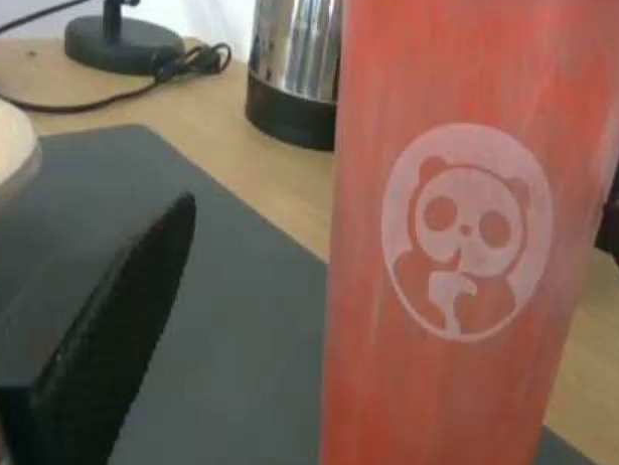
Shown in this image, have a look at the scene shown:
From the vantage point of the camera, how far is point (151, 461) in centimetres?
21.8

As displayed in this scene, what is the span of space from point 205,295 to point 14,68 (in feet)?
1.348

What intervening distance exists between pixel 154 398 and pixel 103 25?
54.2 centimetres

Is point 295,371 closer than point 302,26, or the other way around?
point 295,371

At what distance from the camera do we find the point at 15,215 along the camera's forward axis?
34.7 cm

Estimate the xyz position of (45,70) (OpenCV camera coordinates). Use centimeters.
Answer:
(-30.2, -14.1, 59.0)

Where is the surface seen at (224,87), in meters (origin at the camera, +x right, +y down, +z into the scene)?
(-0.112, -0.147, 0.668)

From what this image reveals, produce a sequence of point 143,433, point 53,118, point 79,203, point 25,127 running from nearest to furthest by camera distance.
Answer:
point 143,433, point 25,127, point 79,203, point 53,118

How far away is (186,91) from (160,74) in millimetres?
35

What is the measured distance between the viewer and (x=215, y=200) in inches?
16.09

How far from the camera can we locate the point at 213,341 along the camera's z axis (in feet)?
0.919

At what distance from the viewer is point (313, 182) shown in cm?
48.1

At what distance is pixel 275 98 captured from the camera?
538 millimetres

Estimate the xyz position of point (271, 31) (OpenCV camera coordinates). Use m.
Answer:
(-0.040, -0.164, 0.532)

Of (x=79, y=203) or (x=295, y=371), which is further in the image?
(x=79, y=203)

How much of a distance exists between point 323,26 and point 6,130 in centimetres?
31.1

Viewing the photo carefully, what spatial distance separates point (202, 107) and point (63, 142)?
17.4 centimetres

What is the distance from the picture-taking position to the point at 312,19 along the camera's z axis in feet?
1.658

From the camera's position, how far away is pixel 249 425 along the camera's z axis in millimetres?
240

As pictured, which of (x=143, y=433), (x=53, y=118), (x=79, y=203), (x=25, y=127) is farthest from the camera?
(x=53, y=118)

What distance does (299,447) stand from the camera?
0.769 ft

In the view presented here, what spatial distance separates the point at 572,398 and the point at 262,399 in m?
0.192
